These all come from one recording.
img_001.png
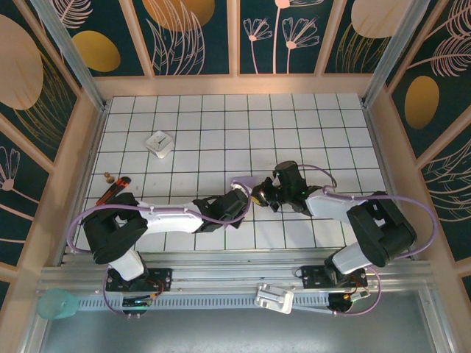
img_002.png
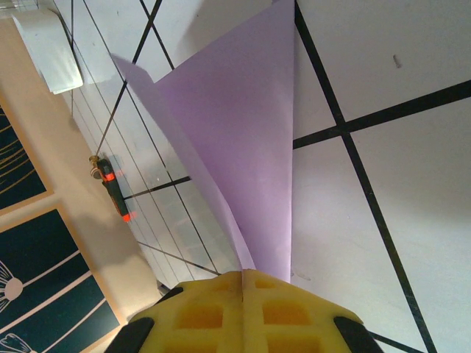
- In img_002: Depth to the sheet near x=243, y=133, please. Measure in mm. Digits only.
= 133
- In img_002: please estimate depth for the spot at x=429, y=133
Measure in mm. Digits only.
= 81
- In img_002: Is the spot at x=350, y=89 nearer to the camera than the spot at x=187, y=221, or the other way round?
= spot at x=350, y=89
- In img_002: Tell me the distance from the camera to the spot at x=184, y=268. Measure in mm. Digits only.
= 392
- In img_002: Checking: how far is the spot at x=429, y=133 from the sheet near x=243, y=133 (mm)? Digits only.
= 73
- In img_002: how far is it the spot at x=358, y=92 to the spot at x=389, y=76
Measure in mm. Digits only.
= 11
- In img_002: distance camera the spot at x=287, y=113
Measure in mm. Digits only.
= 119
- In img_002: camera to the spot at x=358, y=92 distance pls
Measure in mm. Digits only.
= 92
